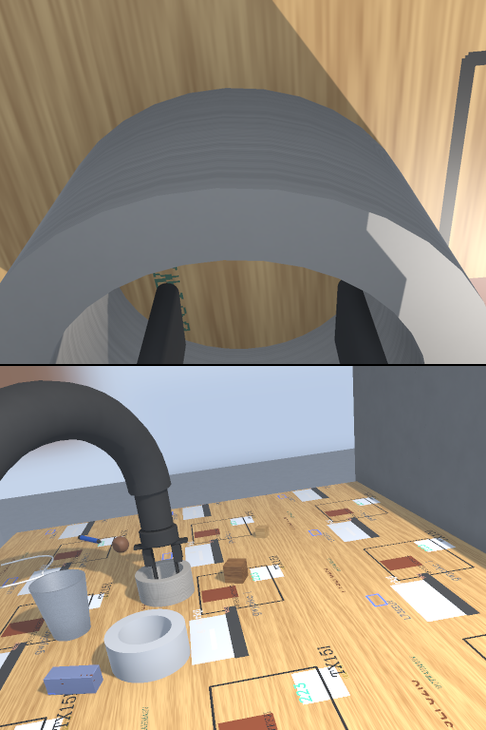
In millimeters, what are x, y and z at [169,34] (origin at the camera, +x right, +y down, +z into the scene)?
(-17, -33, 105)

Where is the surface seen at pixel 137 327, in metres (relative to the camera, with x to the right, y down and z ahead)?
(-0.032, 0.044, 0.142)

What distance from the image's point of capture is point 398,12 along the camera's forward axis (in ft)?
0.338

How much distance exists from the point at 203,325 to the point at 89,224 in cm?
8.8

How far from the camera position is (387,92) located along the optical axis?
112 mm

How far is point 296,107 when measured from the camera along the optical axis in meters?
0.105

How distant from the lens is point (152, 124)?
0.328 feet

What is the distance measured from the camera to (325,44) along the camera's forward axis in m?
0.106

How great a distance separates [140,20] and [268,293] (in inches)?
3.40

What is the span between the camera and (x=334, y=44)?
0.349ft

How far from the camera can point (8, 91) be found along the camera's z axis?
0.112 metres

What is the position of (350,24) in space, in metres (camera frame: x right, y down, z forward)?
(0.024, -0.035, 0.104)

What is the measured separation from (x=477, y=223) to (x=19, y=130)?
125 millimetres

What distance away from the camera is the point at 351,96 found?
0.368 feet

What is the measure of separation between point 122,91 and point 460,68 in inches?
3.17

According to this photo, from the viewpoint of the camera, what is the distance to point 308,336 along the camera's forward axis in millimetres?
150
